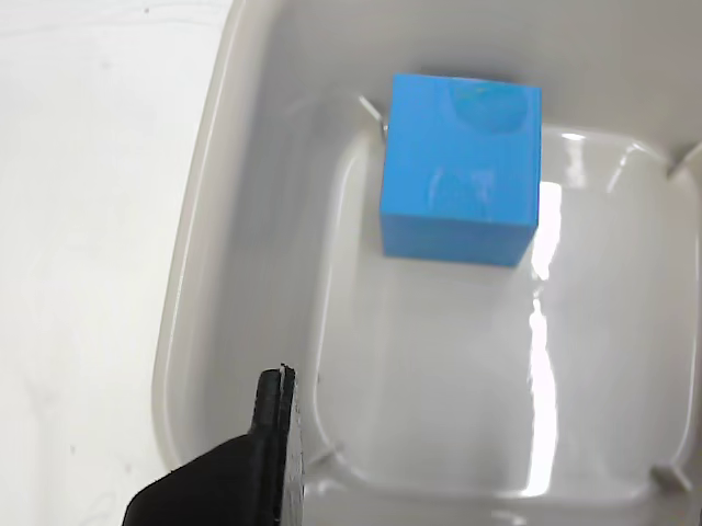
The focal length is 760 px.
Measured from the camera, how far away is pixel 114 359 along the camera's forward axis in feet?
0.90

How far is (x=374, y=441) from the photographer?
0.26m

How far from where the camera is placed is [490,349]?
0.27 m

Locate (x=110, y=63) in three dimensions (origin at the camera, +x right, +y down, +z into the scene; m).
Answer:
(-0.115, -0.090, 0.305)

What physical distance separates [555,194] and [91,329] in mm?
187

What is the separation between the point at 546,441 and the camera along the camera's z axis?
10.18 inches

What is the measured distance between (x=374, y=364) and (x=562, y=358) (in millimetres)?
68

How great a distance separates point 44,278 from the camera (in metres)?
0.28

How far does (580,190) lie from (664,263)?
44 millimetres

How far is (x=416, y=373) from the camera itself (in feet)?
0.87

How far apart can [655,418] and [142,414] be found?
0.19m

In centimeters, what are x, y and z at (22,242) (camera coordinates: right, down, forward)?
(-14.7, -1.0, 28.7)

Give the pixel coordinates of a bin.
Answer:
(461, 164)

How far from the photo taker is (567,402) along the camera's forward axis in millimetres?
262

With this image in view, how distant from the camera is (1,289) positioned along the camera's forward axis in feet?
0.93
